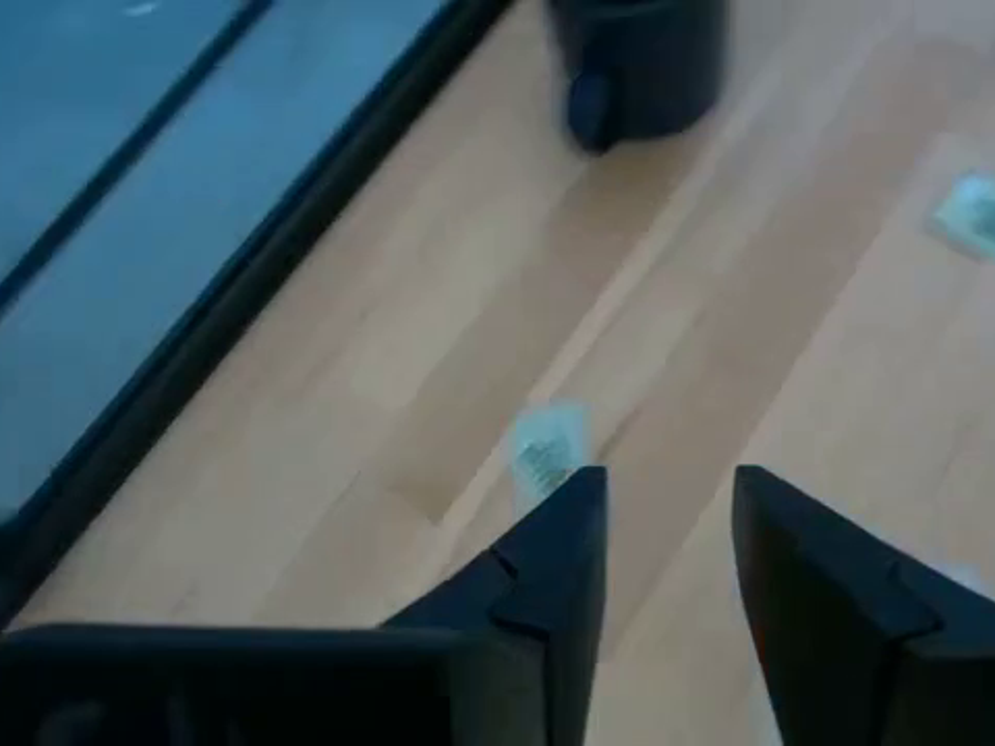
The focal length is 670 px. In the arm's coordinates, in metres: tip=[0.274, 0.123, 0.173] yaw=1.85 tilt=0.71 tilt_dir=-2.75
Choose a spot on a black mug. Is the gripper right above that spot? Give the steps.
Black mug: pixel (645, 44)
Where the gripper would land: (655, 575)
Offset right in the picture ≈ 0.003 m
Offset up in the picture ≈ 0.208 m
Picture right, in the arm's axes = (cos(yaw), sin(yaw)) = (cos(1.85), sin(1.85)) = (-0.276, 0.961)
Picture up, in the arm's axes = (-sin(yaw), cos(yaw)) = (-0.961, -0.276)
Move = offset right × picture right + offset up × picture up = 0.003 × (-0.276, 0.961) + 0.208 × (-0.961, -0.276) = (-0.201, -0.055) m
Target = tip + move = (0.274, 0.123) + (-0.201, -0.055) = (0.073, 0.068) m
Distance to move = √((-0.201)² + (-0.055)²) = 0.208 m
Lined up (within 0.02 m)? 0.208 ≥ 0.02, so no
